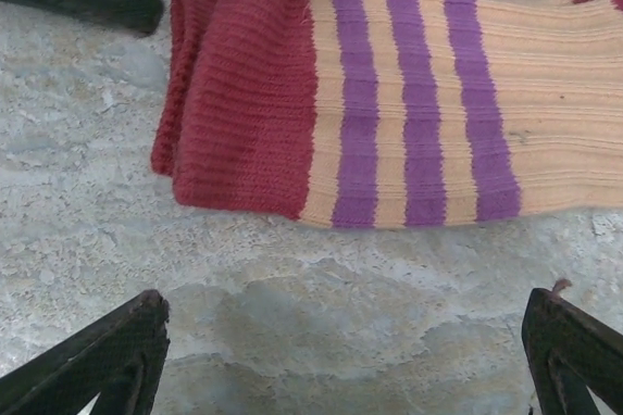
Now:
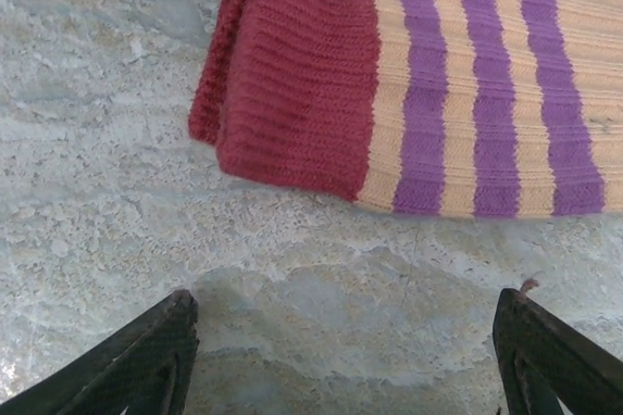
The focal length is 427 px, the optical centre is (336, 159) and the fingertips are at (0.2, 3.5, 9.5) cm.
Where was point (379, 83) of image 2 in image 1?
[318, 114]
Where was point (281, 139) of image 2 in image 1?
[231, 170]
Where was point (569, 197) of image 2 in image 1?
[489, 204]
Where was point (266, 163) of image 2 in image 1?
[218, 192]
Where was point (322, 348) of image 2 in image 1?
[276, 350]
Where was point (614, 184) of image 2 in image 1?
[529, 190]
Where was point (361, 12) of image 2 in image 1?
[301, 51]
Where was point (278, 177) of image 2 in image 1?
[230, 203]
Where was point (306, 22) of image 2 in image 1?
[252, 65]
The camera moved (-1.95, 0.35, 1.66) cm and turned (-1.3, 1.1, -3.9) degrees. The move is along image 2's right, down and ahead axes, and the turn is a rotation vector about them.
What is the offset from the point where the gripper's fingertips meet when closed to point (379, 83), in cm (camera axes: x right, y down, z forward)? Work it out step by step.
In image 1: (318, 114)
Lens distortion: small
Corrected for the turn = (318, 114) rotated by (1.3, -1.1, 3.9) degrees = (313, 103)
Shift in x = 313 − 379 = -66 px
Pixels from centre = 313 − 336 = -23 px
Depth = (focal length × move right − pixels from centre × move ahead) / shift = (427 × (-1.95) − (-23) × 1.66) / (-66) = (-832.65 − (-38.18)) / (-66) = -794.47 / (-66) = 12.0 cm
Right of the camera = (x − centre x) × depth / focal length = (379 − 336) × 12.0 / 427 = 1.2 cm
Down from the camera = (y − centre y) × depth / focal length = (83 − 159) × 12.0 / 427 = -2.1 cm
From the fingertips = (right, down, depth) − fingertips = (1.2, -2.1, 12.0) − (0.2, 3.5, 9.5) = (1.0, -5.6, 2.5) cm
Between the fingers? no
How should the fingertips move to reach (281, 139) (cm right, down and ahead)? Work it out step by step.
In image 1: (231, 170)
Lens distortion: small
Corrected for the turn = (231, 170) rotated by (1.3, -1.1, 3.9) degrees = (222, 153)
Shift in x = 222 − 281 = -59 px
Pixels from centre = 222 − 336 = -114 px
Depth = (focal length × move right − pixels from centre × move ahead) / shift = (427 × (-1.95) − (-114) × 1.66) / (-59) = (-832.65 − (-189.24)) / (-59) = -643.41 / (-59) = 10.9 cm
Right of the camera = (x − centre x) × depth / focal length = (281 − 336) × 10.9 / 427 = -1.4 cm
Down from the camera = (y − centre y) × depth / focal length = (139 − 159) × 10.9 / 427 = -0.5 cm
From the fingertips = (right, down, depth) − fingertips = (-1.4, -0.5, 10.9) − (0.2, 3.5, 9.5) = (-1.6, -4.0, 1.4) cm
Between the fingers? no
